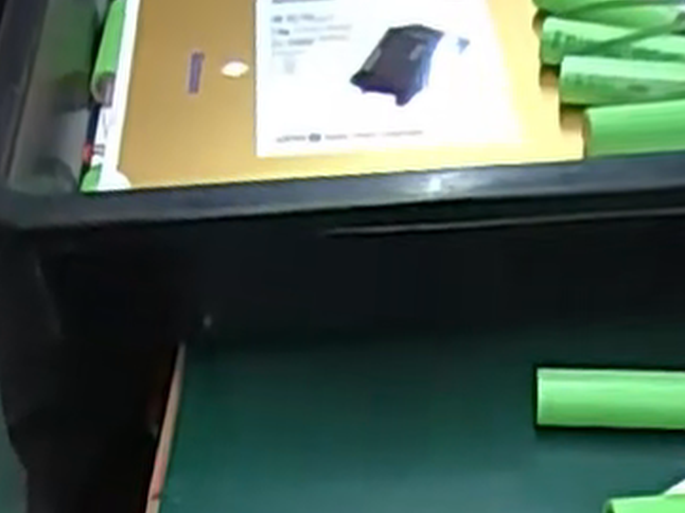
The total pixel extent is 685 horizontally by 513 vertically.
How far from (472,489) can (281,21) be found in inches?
9.79

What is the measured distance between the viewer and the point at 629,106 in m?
0.486

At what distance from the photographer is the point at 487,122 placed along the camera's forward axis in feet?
1.822

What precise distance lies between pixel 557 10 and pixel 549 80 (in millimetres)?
36

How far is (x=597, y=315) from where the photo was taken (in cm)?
45.8

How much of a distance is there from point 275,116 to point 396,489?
18.0 cm

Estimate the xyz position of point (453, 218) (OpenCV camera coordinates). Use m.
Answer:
(0.034, -0.011, 0.402)

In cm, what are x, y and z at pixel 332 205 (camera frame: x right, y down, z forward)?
(-0.3, -1.6, 40.5)

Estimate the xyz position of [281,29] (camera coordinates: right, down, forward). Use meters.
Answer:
(-0.027, -0.098, 0.569)

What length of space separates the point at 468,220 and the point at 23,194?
136mm

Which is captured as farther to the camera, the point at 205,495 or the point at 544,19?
the point at 544,19

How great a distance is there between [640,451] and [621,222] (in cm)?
7.1

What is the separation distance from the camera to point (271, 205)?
0.395 meters

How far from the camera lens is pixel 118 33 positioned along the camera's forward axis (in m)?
0.585

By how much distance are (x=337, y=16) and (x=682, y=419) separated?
0.812 feet

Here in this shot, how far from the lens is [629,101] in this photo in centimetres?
49.2

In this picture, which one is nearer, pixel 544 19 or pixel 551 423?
pixel 551 423

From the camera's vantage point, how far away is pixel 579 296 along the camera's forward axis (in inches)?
17.68

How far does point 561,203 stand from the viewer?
0.397 m

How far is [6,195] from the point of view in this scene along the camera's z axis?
398mm
